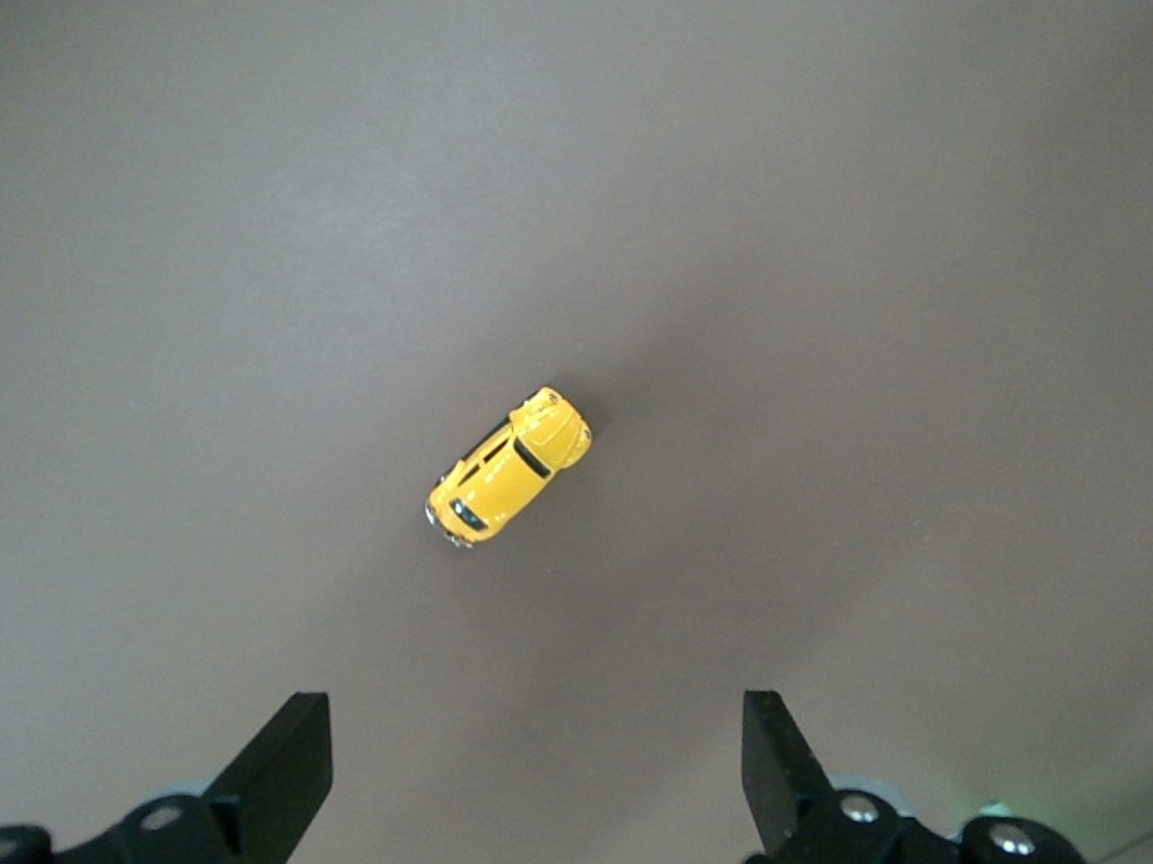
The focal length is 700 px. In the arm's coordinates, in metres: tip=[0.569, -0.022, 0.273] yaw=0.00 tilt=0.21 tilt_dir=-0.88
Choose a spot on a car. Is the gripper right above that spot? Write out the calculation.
Car: at (543, 436)
Where the gripper would land: (504, 438)
Gap right in the image ~ 0.023 m
Gap up in the image ~ 0.001 m
Image right, in the arm's axes = (cos(yaw), sin(yaw)) = (cos(0.00), sin(0.00)) = (1.000, 0.000)
Image up, in the arm's axes = (-sin(yaw), cos(yaw)) = (0.000, 1.000)
Move = gap right * image right + gap up * image up = 0.023 * (1.000, 0.000) + 0.001 * (0.000, 1.000) = (0.023, 0.001) m
Goal = tip + move = (0.569, -0.022) + (0.023, 0.001) = (0.592, -0.021) m
Length of the move = sqrt(0.023**2 + 0.001**2) = 0.023 m
Lined up (within 0.02 m)? 0.023 >= 0.02, so no
